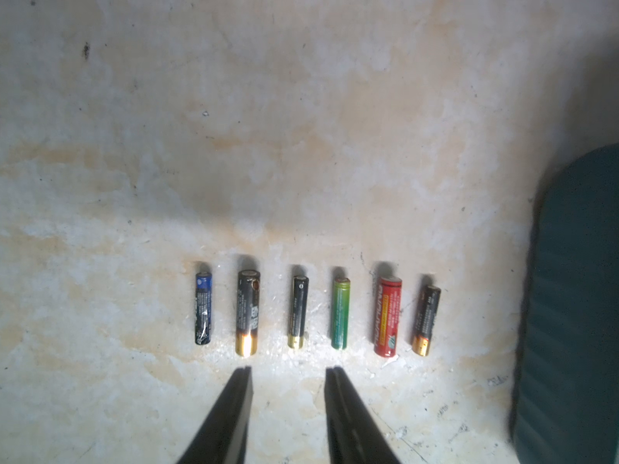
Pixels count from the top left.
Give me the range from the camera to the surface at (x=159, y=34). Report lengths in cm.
14.2 centimetres, roughly.

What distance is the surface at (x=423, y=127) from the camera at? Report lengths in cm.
The surface at (x=423, y=127) sits about 16.3 centimetres away.

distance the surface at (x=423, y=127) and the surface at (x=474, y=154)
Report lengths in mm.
Looks like 37 millimetres.

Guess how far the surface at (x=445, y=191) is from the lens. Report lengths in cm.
Estimated at 17.0 centimetres.

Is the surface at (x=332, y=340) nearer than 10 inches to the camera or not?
Yes.

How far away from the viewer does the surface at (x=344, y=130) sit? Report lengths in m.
I'd say 0.159 metres.

